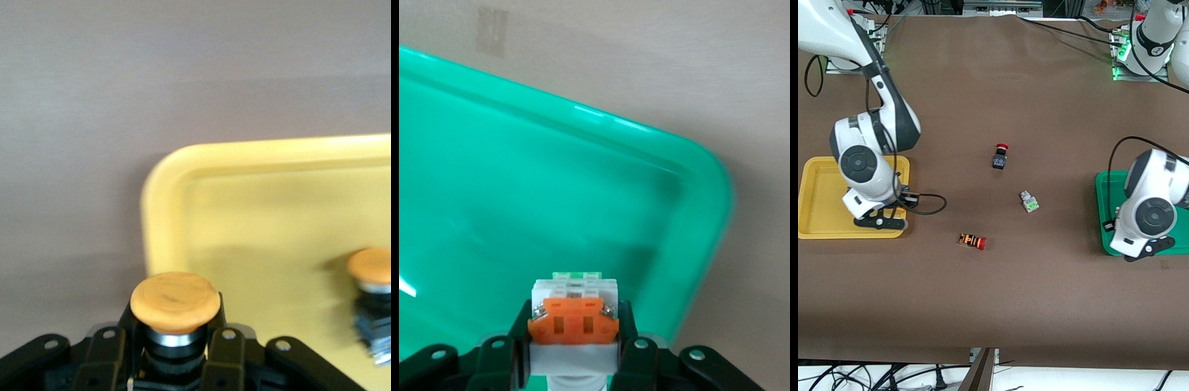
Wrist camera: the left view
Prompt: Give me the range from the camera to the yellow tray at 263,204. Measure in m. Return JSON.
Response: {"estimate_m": 0.226}

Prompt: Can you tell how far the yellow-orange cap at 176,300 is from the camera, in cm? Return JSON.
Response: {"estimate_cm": 12.8}

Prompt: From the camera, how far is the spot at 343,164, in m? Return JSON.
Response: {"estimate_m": 0.213}

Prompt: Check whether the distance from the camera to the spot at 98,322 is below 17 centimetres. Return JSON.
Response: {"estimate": false}

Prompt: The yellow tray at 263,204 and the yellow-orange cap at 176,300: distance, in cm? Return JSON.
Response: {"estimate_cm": 11.9}

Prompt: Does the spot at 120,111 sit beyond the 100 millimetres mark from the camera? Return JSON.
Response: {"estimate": true}

